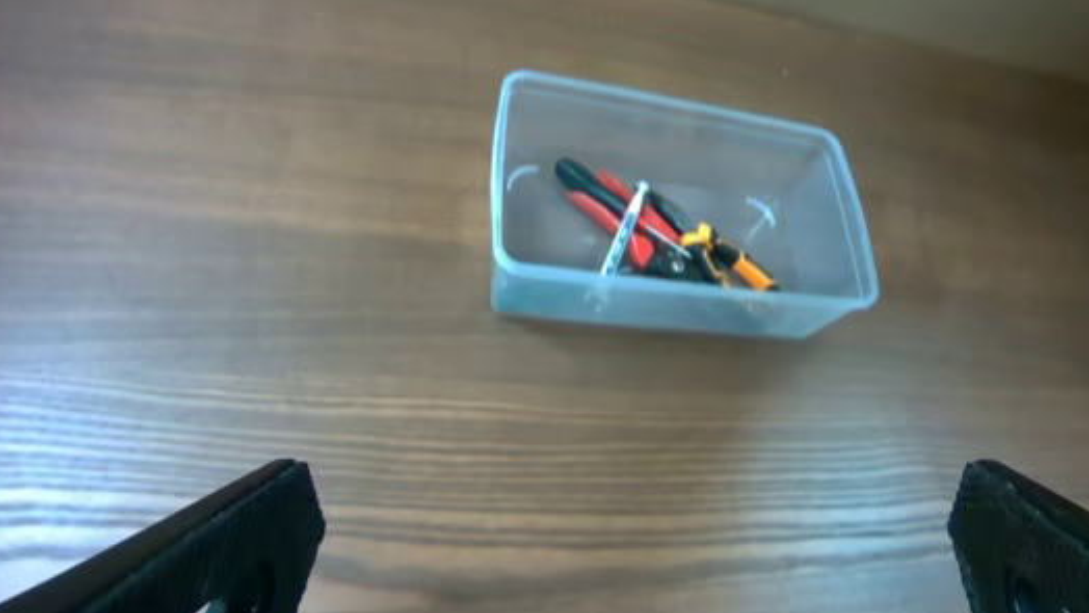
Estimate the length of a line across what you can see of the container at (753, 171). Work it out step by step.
Actual span: about 19.5 cm
Edges: (673, 329), (699, 104)
Span in pixels = sqrt((699 - 673)^2 + (329 - 104)^2) = 226 px
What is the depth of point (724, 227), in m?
0.654
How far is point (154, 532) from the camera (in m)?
0.070
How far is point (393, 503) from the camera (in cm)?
44.5
